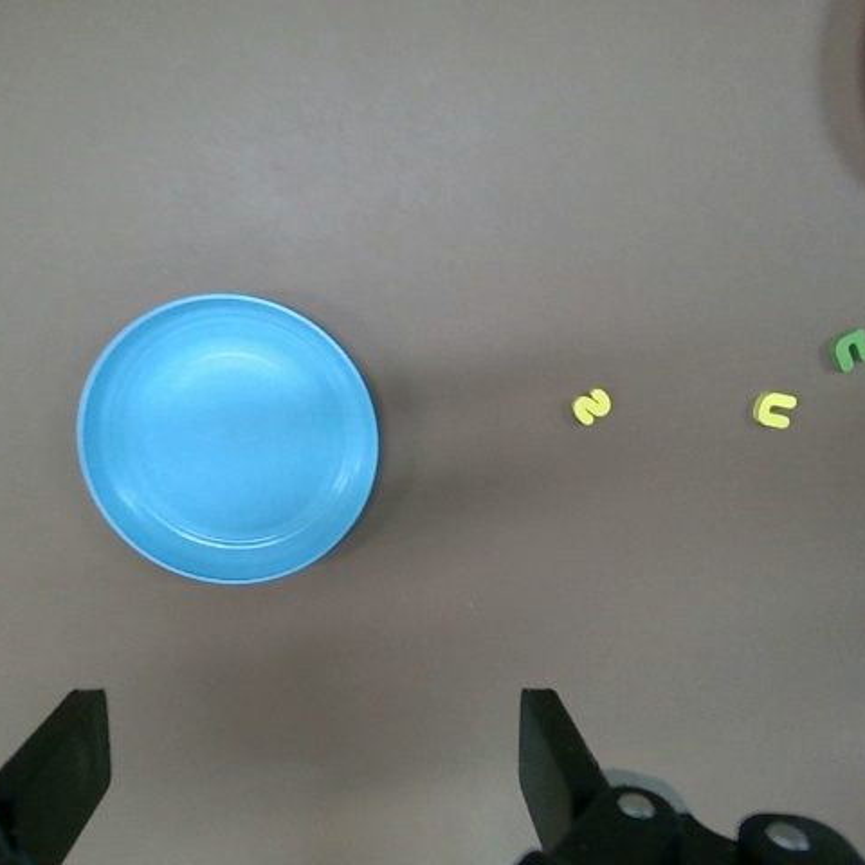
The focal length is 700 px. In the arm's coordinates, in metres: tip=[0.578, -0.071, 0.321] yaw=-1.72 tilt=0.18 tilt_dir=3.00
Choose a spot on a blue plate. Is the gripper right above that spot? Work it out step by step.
Blue plate: pixel (229, 437)
Spot straight below the gripper: (343, 408)
Error right in the picture: about -0.079 m
Error up in the picture: about -0.020 m
Picture right, in the arm's axes = (cos(yaw), sin(yaw)) = (cos(-1.72), sin(-1.72)) = (-0.149, -0.989)
Picture up, in the arm's axes = (-sin(yaw), cos(yaw)) = (0.989, -0.149)
Move = error right * picture right + error up * picture up = -0.079 * (-0.149, -0.989) + (-0.020) * (0.989, -0.149) = (-0.008, 0.081) m
New position = tip + move = (0.578, -0.071) + (-0.008, 0.081) = (0.570, 0.010) m
Distance to move = sqrt((-0.008)^2 + 0.081^2) = 0.081 m
Lined up (within 0.02 m)? 0.081 >= 0.02, so no
